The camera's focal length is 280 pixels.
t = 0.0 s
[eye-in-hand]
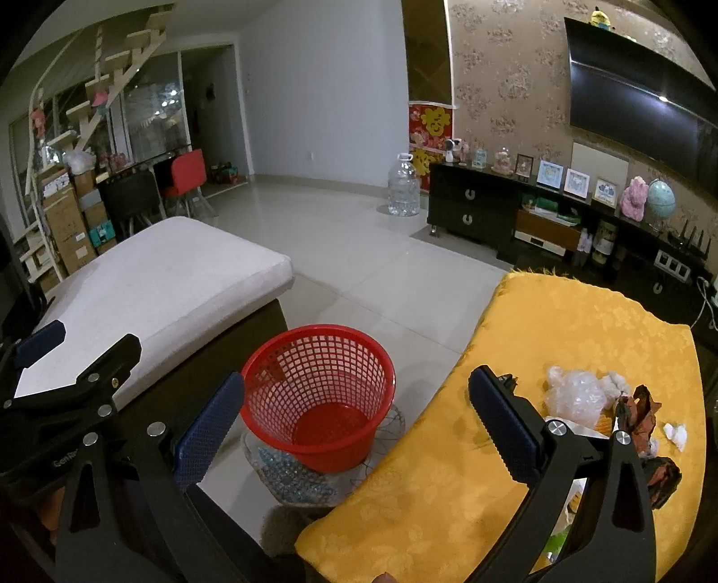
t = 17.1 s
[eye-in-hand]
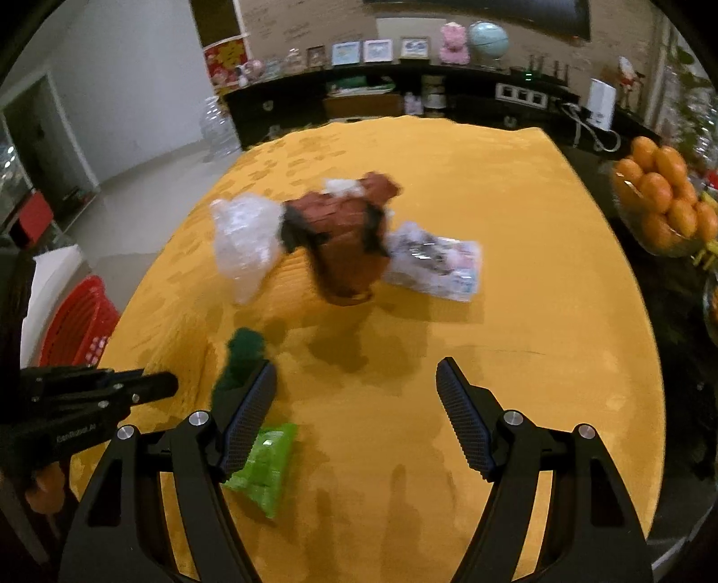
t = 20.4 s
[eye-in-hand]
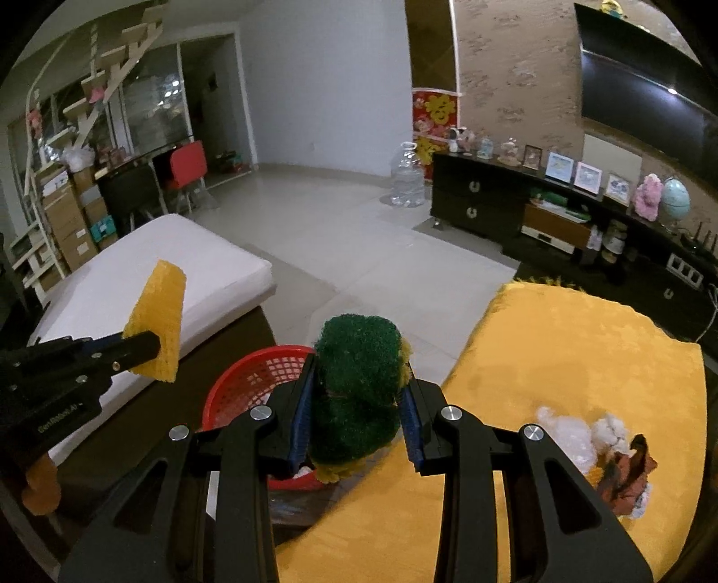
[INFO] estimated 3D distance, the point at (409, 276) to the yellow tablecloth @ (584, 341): 86.3cm.
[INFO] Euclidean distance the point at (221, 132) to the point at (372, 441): 478.5cm.
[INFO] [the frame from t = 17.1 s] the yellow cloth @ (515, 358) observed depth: 16.4cm.
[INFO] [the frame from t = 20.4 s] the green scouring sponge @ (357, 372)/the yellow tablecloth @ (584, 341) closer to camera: The green scouring sponge.
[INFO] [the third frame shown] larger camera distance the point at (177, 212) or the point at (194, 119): The point at (194, 119).
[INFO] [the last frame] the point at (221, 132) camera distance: 346.1cm.
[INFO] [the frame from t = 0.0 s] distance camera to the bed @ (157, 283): 50.4cm.
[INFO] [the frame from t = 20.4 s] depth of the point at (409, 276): 118.0cm.
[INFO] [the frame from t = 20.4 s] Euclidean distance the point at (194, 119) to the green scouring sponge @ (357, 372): 542.0cm.
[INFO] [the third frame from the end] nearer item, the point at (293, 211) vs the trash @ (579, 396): The trash @ (579, 396).
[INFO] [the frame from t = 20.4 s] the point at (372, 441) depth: 8.7cm.
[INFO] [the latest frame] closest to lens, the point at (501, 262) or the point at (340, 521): The point at (340, 521).
